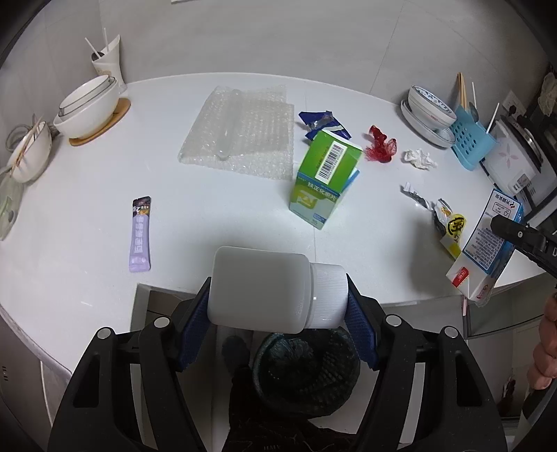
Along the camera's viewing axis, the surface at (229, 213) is 10 inches out.
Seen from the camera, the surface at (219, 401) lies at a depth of 28 inches.
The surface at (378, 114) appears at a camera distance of 17 inches.
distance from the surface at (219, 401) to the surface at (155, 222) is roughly 37 inches
